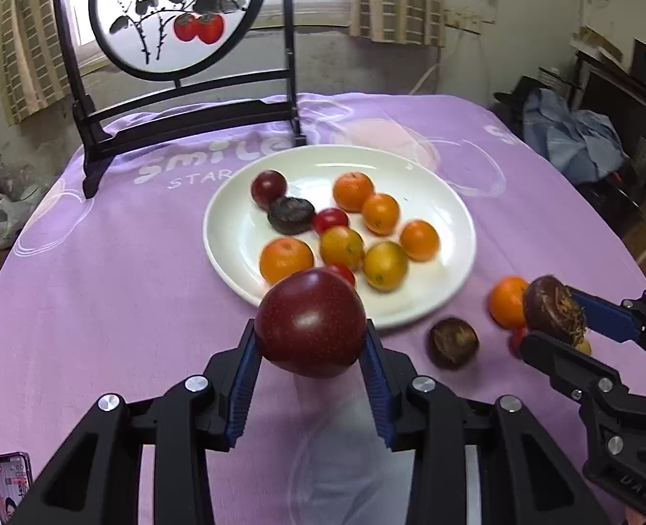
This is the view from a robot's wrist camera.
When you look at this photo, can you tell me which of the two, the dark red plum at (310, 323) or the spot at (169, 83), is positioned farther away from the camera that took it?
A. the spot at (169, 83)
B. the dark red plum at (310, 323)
A.
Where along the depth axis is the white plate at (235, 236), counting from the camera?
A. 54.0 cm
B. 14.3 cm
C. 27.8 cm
C.
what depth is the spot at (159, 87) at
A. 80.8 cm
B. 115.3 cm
A.
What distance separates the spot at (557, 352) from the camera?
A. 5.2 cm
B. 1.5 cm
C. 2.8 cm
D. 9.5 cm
D.
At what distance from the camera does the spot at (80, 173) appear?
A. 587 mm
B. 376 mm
B.
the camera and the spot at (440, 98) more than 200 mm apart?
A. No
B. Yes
B.
